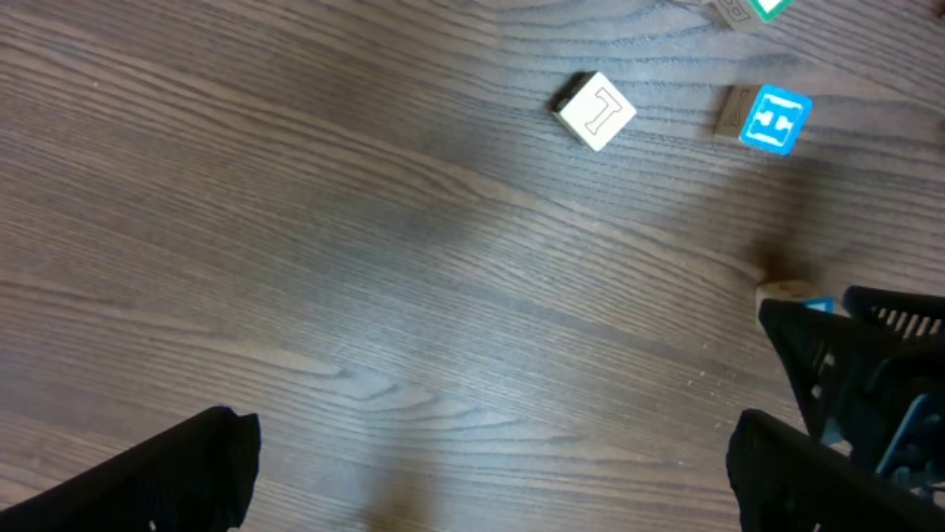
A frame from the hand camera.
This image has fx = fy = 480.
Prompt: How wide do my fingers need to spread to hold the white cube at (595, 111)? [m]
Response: 0.031 meters

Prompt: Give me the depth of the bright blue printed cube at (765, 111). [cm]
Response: 25.2 centimeters

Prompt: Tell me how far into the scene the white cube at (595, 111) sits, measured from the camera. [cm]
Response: 25.3 centimeters

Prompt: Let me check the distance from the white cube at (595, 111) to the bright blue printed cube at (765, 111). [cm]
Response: 9.0 centimeters

